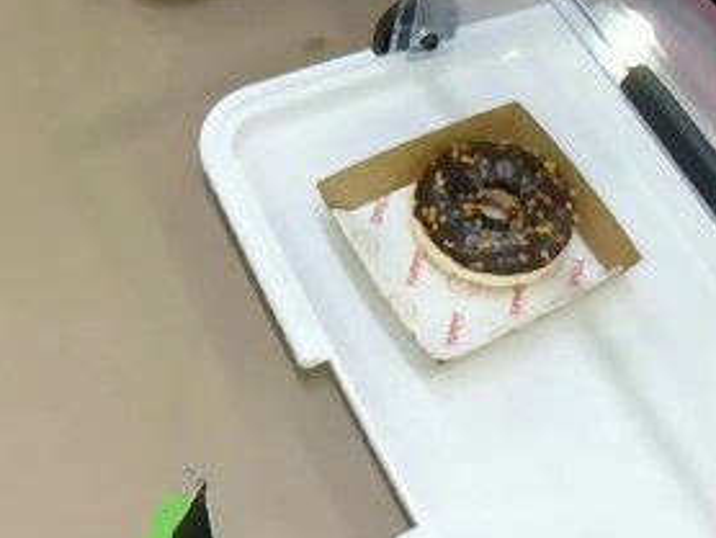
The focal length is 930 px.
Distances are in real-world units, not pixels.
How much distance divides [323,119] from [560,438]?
9.32 inches

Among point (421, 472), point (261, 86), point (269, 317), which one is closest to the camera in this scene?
point (421, 472)

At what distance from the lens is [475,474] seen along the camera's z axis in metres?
0.469

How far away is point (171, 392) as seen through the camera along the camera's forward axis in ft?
1.601

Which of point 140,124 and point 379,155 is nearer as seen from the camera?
point 379,155

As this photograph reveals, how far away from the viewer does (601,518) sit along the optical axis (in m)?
0.462

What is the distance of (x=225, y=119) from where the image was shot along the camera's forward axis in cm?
54.3

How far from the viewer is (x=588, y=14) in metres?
0.381

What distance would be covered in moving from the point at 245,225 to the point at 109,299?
0.088 meters

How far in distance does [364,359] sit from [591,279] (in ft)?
0.451

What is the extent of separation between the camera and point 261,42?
60.9 centimetres

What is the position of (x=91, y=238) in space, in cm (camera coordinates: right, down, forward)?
(-15.6, -1.8, 52.8)

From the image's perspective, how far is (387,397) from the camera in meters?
0.485

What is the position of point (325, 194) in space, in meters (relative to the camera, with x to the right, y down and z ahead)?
(-0.018, -0.042, 0.520)

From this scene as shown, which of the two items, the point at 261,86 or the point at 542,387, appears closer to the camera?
the point at 542,387

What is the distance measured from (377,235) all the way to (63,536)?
23.8 centimetres

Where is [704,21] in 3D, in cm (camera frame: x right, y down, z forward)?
(16.1, -11.7, 40.5)

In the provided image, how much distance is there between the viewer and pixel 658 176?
572 mm

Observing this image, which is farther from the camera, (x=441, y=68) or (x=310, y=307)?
(x=441, y=68)

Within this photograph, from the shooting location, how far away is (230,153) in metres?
0.532

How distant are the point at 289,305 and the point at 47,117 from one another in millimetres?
214

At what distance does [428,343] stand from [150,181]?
0.196m

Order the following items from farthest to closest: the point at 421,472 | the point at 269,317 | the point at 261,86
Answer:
the point at 261,86, the point at 269,317, the point at 421,472
